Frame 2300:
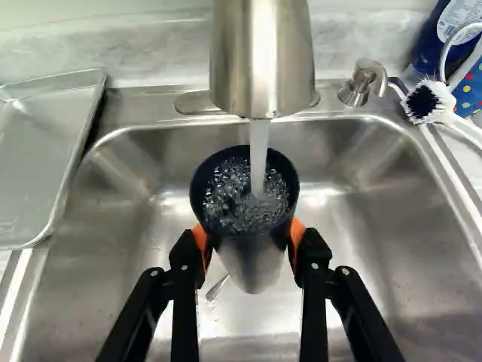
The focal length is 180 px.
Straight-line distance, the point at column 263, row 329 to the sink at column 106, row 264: 30.9 centimetres.
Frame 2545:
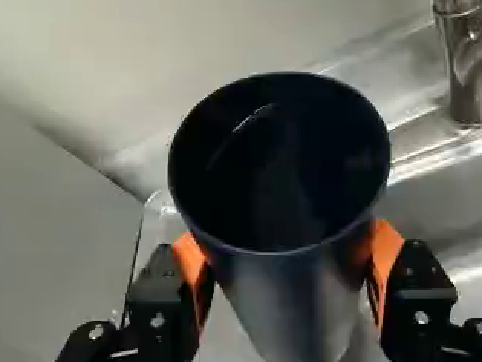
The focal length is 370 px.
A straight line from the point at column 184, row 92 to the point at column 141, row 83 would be 5.6 centimetres long.
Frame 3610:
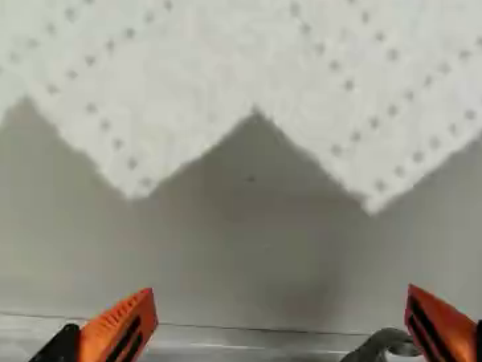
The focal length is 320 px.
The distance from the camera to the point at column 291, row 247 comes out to 30.1 centimetres.
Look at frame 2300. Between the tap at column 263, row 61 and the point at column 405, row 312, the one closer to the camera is the tap at column 263, row 61.
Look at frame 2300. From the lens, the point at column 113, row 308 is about 30.4 centimetres away.
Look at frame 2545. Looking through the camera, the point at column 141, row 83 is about 50.0 centimetres away.
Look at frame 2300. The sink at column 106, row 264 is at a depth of 30.0 centimetres.
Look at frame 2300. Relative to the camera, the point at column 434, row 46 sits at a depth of 29.0 centimetres.
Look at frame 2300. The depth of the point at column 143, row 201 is 40.4 centimetres.
